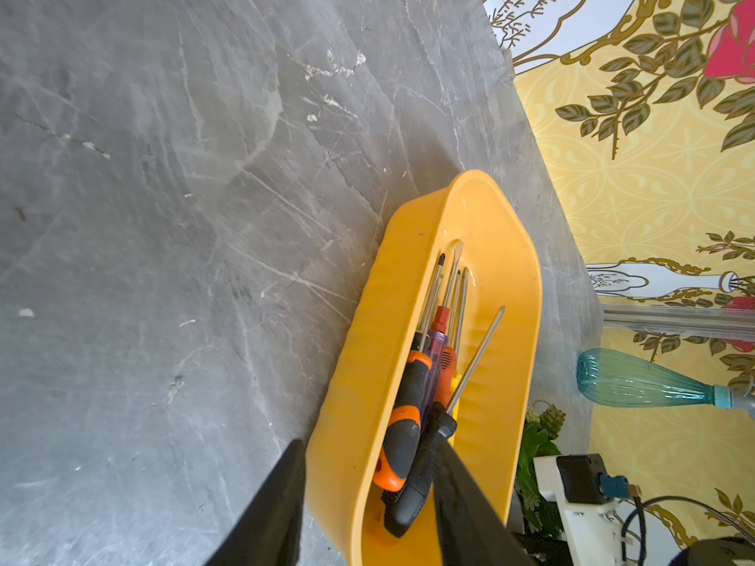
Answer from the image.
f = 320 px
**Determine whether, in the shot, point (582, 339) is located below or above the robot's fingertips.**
Above.

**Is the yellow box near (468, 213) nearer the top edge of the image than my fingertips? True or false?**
True.

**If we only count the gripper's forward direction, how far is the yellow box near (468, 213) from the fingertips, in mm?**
Roughly 200mm.

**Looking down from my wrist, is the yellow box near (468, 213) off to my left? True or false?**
False.

